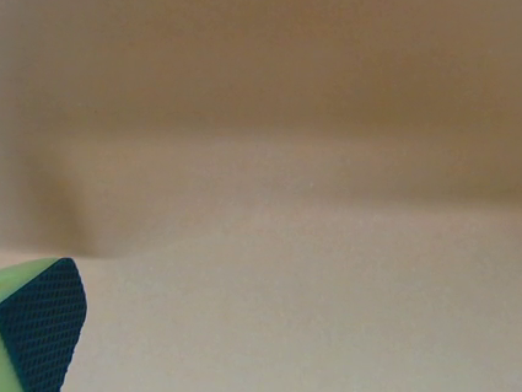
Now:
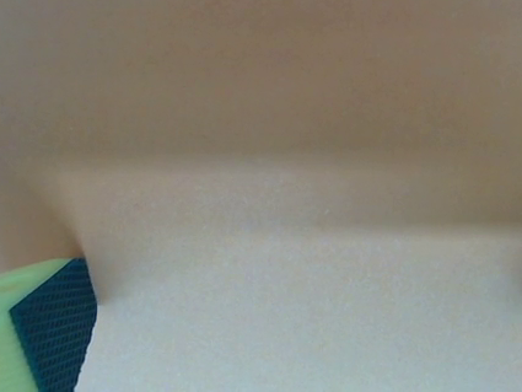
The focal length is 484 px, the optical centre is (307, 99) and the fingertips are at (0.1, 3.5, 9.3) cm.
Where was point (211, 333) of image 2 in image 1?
[205, 304]
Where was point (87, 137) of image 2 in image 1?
[95, 111]
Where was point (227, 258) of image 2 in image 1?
[221, 230]
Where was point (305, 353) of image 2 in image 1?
[294, 327]
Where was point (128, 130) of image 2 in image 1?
[131, 106]
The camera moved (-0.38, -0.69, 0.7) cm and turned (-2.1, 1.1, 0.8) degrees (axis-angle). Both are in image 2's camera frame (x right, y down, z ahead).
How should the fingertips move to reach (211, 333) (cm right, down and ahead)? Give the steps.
Match in image 1: (205, 304)
Lens distortion: small
With the camera's turn undone = (205, 304) rotated by (2.1, -1.1, -0.8) degrees = (200, 286)
Parallax in y = 286 - 333 = -47 px
Pixels from centre = 286 - 99 = 187 px
Depth = (focal length * move down - pixels from centre * move ahead) / parallax = (484 * (-0.69) - 187 * 0.7) / (-47) = (-333.96 - 130.9) / (-47) = -464.86 / (-47) = 9.9 cm
Right of the camera = (x - centre x) * depth / focal length = (211 - 307) * 9.9 / 484 = -2.0 cm
Down from the camera = (y - centre y) * depth / focal length = (333 - 99) * 9.9 / 484 = 4.8 cm
From the fingertips = (right, down, depth) - fingertips = (-2.0, 4.8, 9.9) - (0.1, 3.5, 9.3) = (-2.1, 1.3, 0.6) cm
Is that point where the fingertips would close? maybe
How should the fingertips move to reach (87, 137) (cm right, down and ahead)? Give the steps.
Match in image 1: (95, 111)
Lens distortion: small
With the camera's turn undone = (95, 111) rotated by (2.1, -1.1, -0.8) degrees = (84, 96)
Parallax in y = 96 - 137 = -41 px
Pixels from centre = 96 - 99 = -3 px
Depth = (focal length * move down - pixels from centre * move ahead) / parallax = (484 * (-0.69) - (-3) * 0.7) / (-41) = (-333.96 - (-2.1)) / (-41) = -331.86 / (-41) = 8.1 cm
Right of the camera = (x - centre x) * depth / focal length = (87 - 307) * 8.1 / 484 = -3.7 cm
Down from the camera = (y - centre y) * depth / focal length = (137 - 99) * 8.1 / 484 = 0.6 cm
From the fingertips = (right, down, depth) - fingertips = (-3.7, 0.6, 8.1) - (0.1, 3.5, 9.3) = (-3.8, -2.9, -1.2) cm
Is that point where the fingertips would close? no
